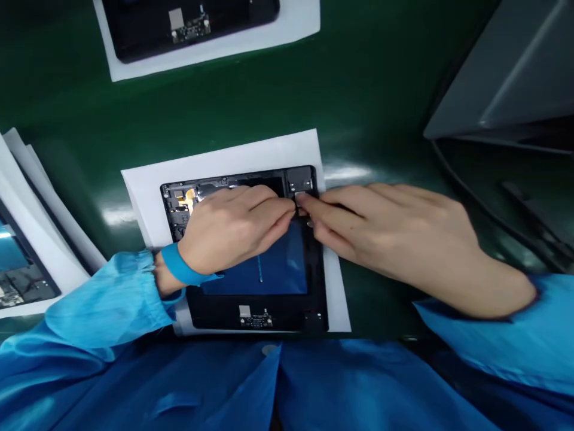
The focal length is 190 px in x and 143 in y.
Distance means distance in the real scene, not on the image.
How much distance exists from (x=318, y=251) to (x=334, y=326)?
0.115 meters

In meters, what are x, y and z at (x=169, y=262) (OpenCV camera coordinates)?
(-0.106, 0.059, 0.156)

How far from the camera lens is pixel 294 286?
0.228 meters

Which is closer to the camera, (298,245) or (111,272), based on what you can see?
(111,272)

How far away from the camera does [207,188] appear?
191mm

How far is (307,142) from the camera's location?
0.646 feet

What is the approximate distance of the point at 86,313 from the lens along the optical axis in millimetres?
122

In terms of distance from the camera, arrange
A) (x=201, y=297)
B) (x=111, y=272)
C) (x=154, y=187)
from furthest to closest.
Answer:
(x=201, y=297), (x=154, y=187), (x=111, y=272)

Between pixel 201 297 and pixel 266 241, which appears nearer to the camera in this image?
pixel 266 241

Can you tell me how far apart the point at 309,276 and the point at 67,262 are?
270mm

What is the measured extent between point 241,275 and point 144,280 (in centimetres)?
10.6

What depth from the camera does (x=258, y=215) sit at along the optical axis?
0.480ft

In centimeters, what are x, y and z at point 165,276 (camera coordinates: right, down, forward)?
(-10.9, 7.6, 15.4)

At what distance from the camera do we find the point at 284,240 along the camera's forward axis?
0.219 meters

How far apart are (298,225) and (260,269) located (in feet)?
0.249

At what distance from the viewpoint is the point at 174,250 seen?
16.3 centimetres

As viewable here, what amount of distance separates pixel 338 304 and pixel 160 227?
0.741ft

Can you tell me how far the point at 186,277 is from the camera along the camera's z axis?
158 mm

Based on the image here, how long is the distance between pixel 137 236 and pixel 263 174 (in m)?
0.179

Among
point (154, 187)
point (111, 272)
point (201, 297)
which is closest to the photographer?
point (111, 272)

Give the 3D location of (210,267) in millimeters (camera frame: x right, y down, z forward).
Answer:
(-64, 60, 155)

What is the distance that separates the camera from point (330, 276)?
22.9 centimetres
